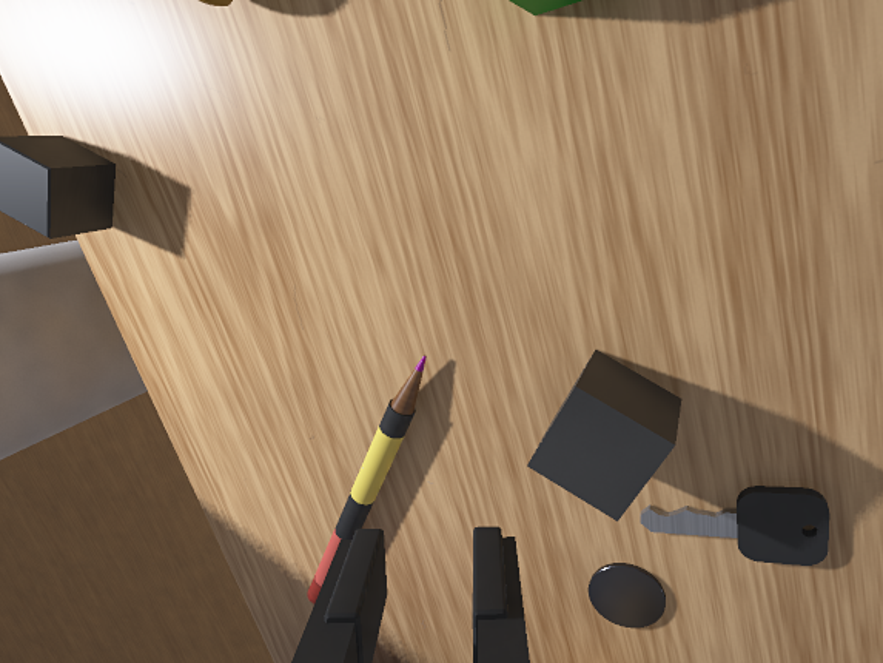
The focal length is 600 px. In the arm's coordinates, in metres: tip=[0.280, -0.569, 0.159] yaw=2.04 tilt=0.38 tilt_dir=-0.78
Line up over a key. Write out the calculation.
Key: at (758, 525)
Where the gripper would land: (528, 411)
Error right in the picture ~ 0.069 m
Error up in the picture ~ -0.023 m
Picture right, in the arm's axes = (cos(yaw), sin(yaw)) = (cos(2.04), sin(2.04)) = (-0.452, 0.892)
Picture up, in the arm's axes = (-sin(yaw), cos(yaw)) = (-0.892, -0.452)
Move = error right * picture right + error up * picture up = 0.069 * (-0.452, 0.892) + (-0.023) * (-0.892, -0.452) = (-0.011, 0.072) m
New position = tip + move = (0.280, -0.569) + (-0.011, 0.072) = (0.269, -0.497) m
Length of the move = sqrt((-0.011)**2 + 0.072**2) = 0.073 m
Lined up already (within 0.02 m)? 0.073 >= 0.02, so no
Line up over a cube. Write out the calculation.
Cube: at (53, 184)
Where the gripper would land: (528, 411)
Error right in the picture ~ -0.149 m
Error up in the picture ~ 0.063 m
Picture right, in the arm's axes = (cos(yaw), sin(yaw)) = (cos(2.04), sin(2.04)) = (-0.452, 0.892)
Picture up, in the arm's axes = (-sin(yaw), cos(yaw)) = (-0.892, -0.452)
Move = error right * picture right + error up * picture up = -0.149 * (-0.452, 0.892) + 0.063 * (-0.892, -0.452) = (0.011, -0.161) m
New position = tip + move = (0.280, -0.569) + (0.011, -0.161) = (0.291, -0.730) m
Length of the move = sqrt(0.011**2 + (-0.161)**2) = 0.161 m
Lined up already (within 0.02 m)? 0.161 >= 0.02, so no
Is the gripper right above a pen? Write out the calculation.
Pen: at (372, 471)
Where the gripper would land: (528, 411)
Error right in the picture ~ -0.052 m
Error up in the picture ~ -0.027 m
Picture right, in the arm's axes = (cos(yaw), sin(yaw)) = (cos(2.04), sin(2.04)) = (-0.452, 0.892)
Picture up, in the arm's axes = (-sin(yaw), cos(yaw)) = (-0.892, -0.452)
Move = error right * picture right + error up * picture up = -0.052 * (-0.452, 0.892) + (-0.027) * (-0.892, -0.452) = (0.048, -0.034) m
New position = tip + move = (0.280, -0.569) + (0.048, -0.034) = (0.328, -0.603) m
Length of the move = sqrt(0.048**2 + (-0.034)**2) = 0.059 m
Lined up (within 0.02 m)? 0.059 >= 0.02, so no
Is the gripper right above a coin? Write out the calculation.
Coin: at (627, 595)
Where the gripper would land: (528, 411)
Error right in the picture ~ 0.036 m
Error up in the picture ~ -0.060 m
Picture right, in the arm's axes = (cos(yaw), sin(yaw)) = (cos(2.04), sin(2.04)) = (-0.452, 0.892)
Picture up, in the arm's axes = (-sin(yaw), cos(yaw)) = (-0.892, -0.452)
Move = error right * picture right + error up * picture up = 0.036 * (-0.452, 0.892) + (-0.060) * (-0.892, -0.452) = (0.037, 0.059) m
New position = tip + move = (0.280, -0.569) + (0.037, 0.059) = (0.317, -0.510) m
Length of the move = sqrt(0.037**2 + 0.059**2) = 0.070 m
Lined up (within 0.02 m)? 0.070 >= 0.02, so no
